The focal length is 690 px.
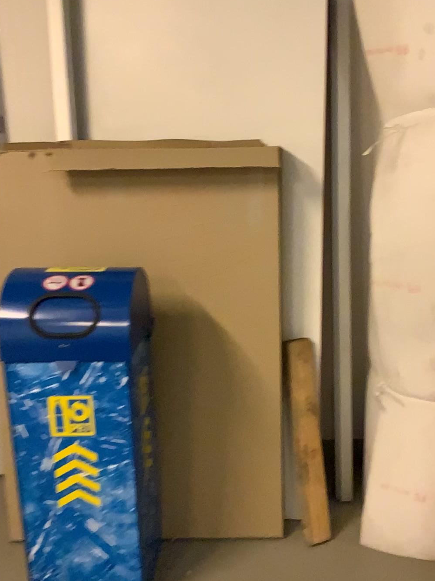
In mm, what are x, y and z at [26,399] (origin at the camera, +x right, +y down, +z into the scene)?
(-550, 313, 2026)

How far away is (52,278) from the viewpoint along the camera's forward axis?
2.05 m

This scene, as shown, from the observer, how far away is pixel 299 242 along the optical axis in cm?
249

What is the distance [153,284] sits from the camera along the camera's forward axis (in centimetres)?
243

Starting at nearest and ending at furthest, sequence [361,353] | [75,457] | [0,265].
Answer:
[75,457] < [0,265] < [361,353]

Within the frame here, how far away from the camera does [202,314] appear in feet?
7.97

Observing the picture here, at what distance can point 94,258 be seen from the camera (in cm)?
242

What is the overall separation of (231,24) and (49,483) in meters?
1.63

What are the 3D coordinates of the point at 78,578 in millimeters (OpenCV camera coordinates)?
(-435, 902, 2182)

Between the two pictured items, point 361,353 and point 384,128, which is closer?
point 384,128

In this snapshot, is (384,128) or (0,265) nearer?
(384,128)

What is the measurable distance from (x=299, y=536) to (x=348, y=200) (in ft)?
4.30

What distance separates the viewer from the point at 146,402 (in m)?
2.50

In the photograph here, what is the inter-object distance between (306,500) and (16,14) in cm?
206

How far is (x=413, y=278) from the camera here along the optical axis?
218 cm

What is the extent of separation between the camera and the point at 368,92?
8.74 feet

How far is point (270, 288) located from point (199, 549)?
0.98 meters

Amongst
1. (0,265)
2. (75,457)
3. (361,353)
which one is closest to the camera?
(75,457)

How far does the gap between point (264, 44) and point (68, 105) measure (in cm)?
73

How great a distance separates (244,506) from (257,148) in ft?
4.21

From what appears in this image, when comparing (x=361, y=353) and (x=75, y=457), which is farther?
(x=361, y=353)

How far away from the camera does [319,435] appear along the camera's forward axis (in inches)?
114

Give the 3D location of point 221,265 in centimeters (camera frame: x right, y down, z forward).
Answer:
(2, -9, 239)
